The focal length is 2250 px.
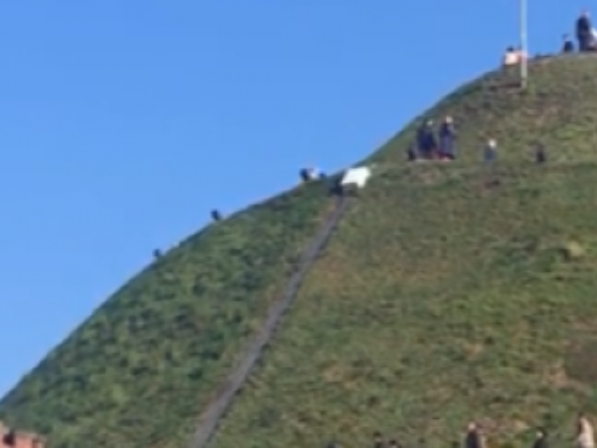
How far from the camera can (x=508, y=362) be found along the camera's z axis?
55808 mm

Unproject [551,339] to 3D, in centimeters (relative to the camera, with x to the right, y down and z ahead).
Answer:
(646, 296, 5741)

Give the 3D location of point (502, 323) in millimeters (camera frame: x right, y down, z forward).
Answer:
(5374, 2622, 59179)

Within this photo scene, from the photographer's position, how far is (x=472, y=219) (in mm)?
68425

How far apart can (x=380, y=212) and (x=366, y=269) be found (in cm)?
546

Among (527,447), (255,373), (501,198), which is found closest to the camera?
(527,447)

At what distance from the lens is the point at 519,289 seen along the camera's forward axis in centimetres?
6167

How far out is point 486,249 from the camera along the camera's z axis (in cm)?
6565

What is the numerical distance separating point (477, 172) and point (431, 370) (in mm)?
18490

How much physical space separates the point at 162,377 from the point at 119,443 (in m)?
5.41

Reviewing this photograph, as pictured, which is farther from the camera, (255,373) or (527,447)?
(255,373)

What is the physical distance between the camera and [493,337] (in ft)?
191

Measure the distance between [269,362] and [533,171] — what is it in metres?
18.1

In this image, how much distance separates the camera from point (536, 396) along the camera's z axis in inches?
2073

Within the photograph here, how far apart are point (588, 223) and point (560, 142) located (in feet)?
41.9

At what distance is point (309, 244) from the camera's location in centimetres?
6876

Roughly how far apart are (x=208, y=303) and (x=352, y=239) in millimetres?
5166

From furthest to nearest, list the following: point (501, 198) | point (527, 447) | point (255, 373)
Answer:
point (501, 198) → point (255, 373) → point (527, 447)

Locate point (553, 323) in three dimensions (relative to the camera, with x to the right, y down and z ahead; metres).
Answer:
(6.63, 2.60, 58.53)

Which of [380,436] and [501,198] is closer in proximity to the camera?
[380,436]

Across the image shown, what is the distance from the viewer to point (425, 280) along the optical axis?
63746 mm

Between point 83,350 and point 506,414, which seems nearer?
point 506,414

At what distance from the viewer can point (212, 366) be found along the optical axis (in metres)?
59.1
